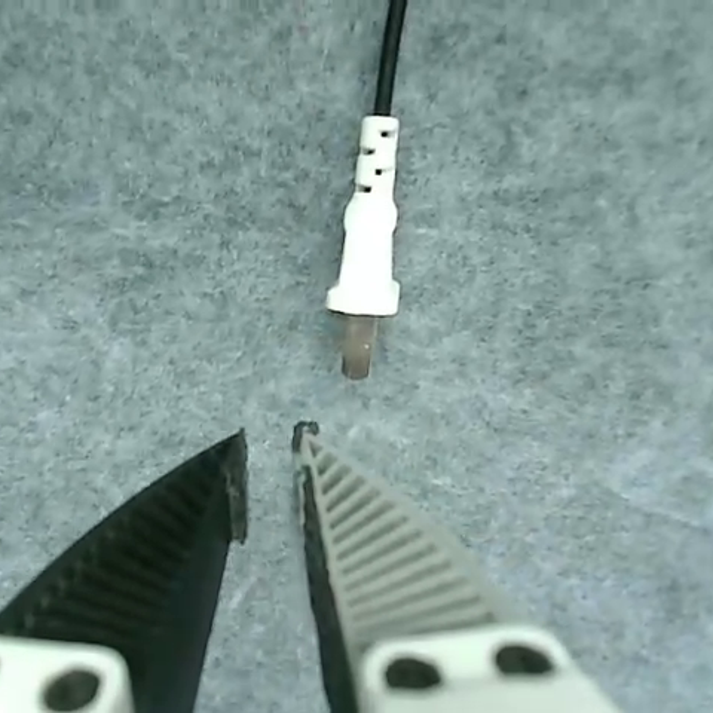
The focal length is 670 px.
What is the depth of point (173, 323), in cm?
16.0
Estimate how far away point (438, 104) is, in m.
0.137
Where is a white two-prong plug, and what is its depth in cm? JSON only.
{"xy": [366, 290], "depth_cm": 13.3}
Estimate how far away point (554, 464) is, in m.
0.171
